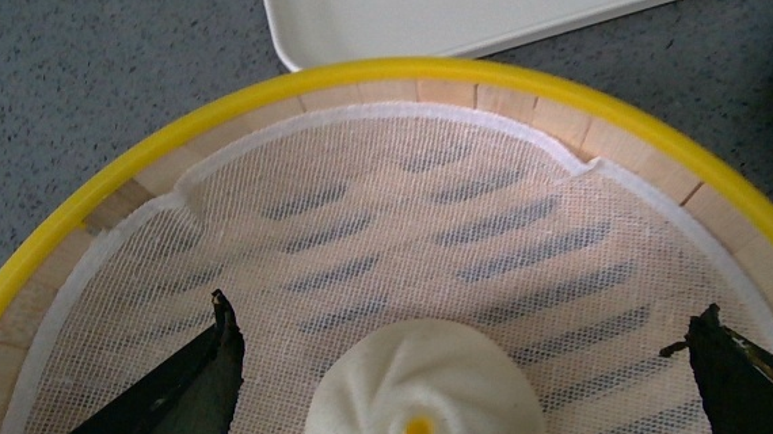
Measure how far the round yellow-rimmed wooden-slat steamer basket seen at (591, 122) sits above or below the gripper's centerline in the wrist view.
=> 2.1cm up
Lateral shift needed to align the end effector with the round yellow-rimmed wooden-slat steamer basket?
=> 3.9cm right
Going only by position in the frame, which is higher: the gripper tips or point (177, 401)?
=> the gripper tips
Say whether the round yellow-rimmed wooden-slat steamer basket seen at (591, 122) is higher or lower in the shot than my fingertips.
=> higher
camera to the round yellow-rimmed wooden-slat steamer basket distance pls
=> 14.2cm
